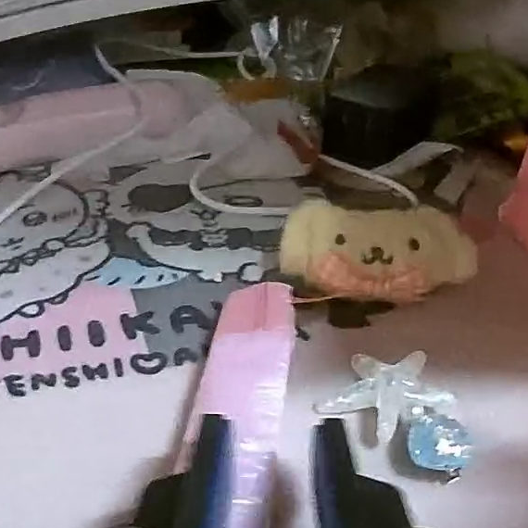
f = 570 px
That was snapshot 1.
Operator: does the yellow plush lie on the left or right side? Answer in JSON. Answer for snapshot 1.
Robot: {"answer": "right"}
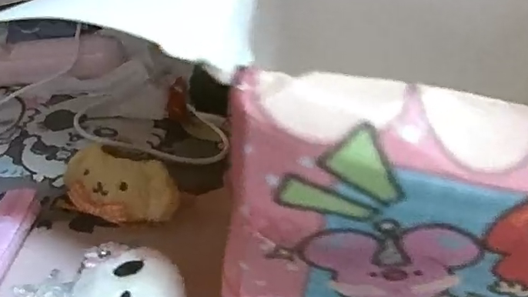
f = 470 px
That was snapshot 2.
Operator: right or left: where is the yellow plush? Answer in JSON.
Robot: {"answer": "left"}
